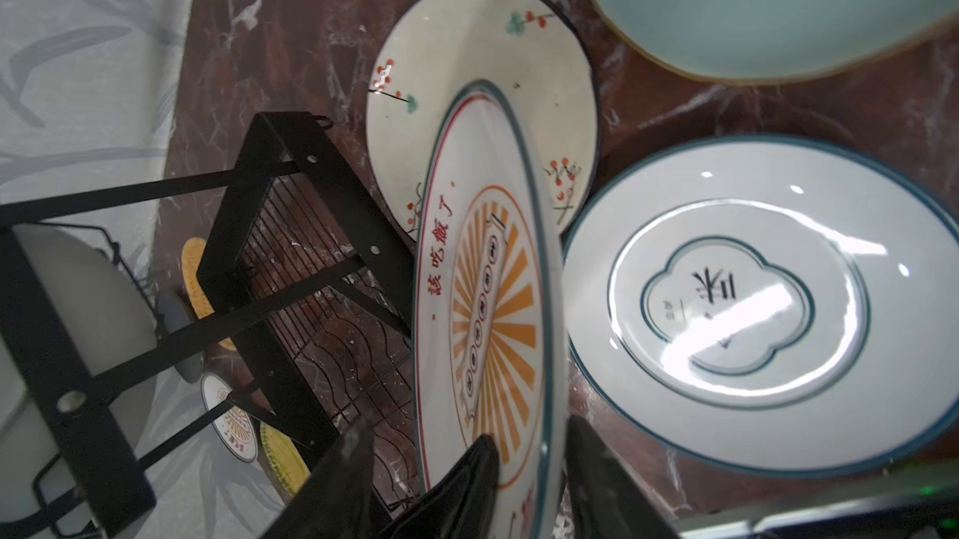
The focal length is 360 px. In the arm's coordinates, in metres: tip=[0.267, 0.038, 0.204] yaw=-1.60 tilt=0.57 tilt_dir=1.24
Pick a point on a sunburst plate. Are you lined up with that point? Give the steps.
Sunburst plate: pixel (492, 303)
Spot straight below the gripper: (607, 234)
Gap right in the picture ≈ -0.018 m
Gap up in the picture ≈ 0.007 m (measured parallel to the ground, though from here the point appears below the landing spot)
Picture right, in the arm's axes = (cos(yaw), sin(yaw)) = (cos(-1.60), sin(-1.60)) = (-0.029, -1.000)
Picture up, in the arm's axes = (-sin(yaw), cos(yaw)) = (1.000, -0.029)
Move = gap right × picture right + gap up × picture up = -0.018 × (-0.029, -1.000) + 0.007 × (1.000, -0.029) = (0.008, 0.018) m
Goal = tip + move = (0.267, 0.038) + (0.008, 0.018) = (0.275, 0.056) m
Length of the move = √(0.008² + 0.018²) = 0.01970 m
Lined up (within 0.02 m)? 0.01970 < 0.02, so yes
